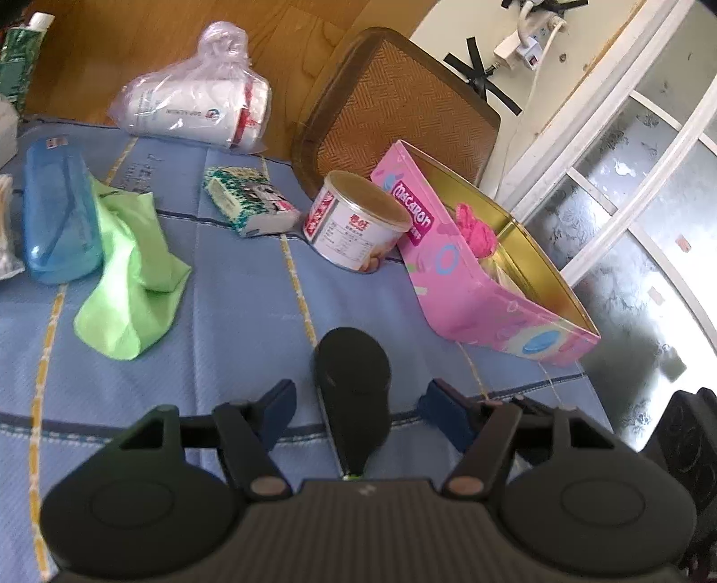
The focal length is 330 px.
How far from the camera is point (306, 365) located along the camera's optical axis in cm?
18.4

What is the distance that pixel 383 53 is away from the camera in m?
0.347

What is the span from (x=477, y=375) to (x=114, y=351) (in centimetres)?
26.5

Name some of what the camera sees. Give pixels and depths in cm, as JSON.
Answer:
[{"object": "blue desk", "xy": [233, 314], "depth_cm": 17.9}]

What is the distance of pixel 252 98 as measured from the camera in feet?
0.913

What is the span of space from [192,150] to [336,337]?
0.845 ft

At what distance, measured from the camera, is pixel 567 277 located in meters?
0.570

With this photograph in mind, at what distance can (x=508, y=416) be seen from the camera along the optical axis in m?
0.085

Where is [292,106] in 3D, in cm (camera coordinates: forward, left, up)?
(38.5, 10.1, 26.9)

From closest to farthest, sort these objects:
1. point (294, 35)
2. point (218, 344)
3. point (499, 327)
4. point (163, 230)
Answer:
point (218, 344) < point (163, 230) < point (499, 327) < point (294, 35)

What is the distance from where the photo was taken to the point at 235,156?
31.5 centimetres

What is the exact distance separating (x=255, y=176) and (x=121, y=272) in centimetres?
16.0

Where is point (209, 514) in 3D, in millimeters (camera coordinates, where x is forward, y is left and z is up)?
(47, 29, -38)

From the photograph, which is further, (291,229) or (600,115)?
(600,115)

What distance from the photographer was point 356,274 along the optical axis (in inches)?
10.79

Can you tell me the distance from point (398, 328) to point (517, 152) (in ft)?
1.978

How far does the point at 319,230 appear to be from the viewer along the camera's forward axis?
259 mm

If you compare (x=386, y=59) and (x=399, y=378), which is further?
(x=386, y=59)
